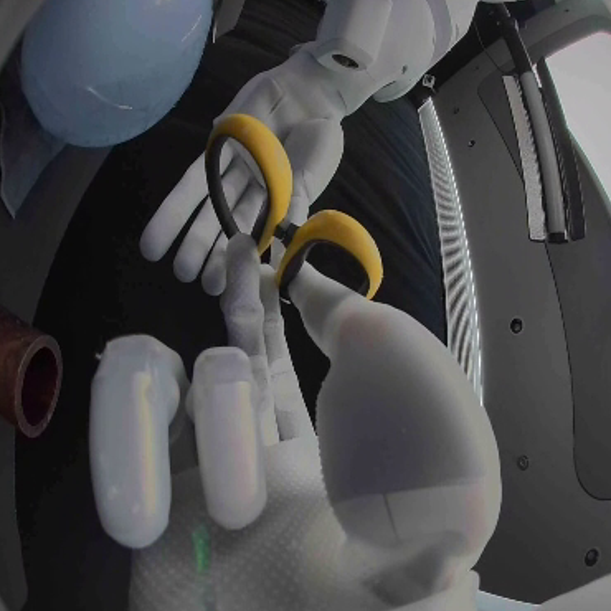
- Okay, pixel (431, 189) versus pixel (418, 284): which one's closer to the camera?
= pixel (418, 284)
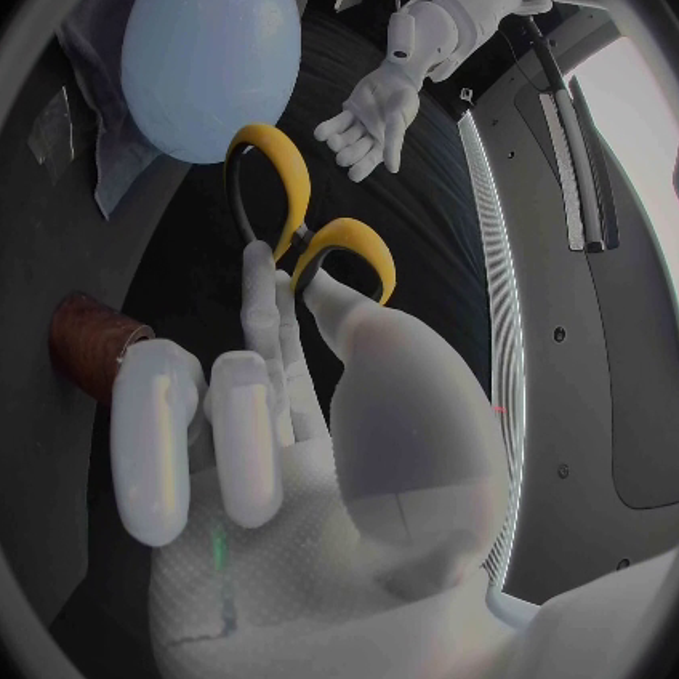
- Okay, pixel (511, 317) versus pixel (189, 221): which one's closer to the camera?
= pixel (189, 221)
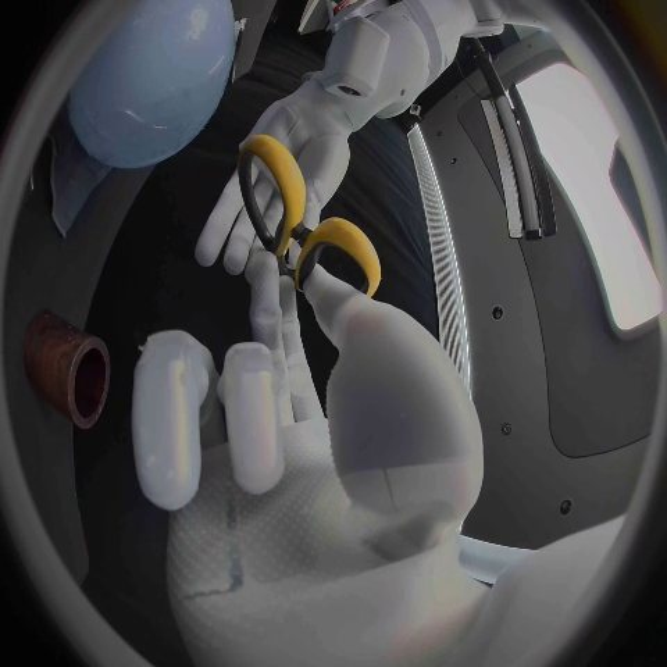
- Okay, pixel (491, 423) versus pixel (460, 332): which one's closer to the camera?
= pixel (491, 423)
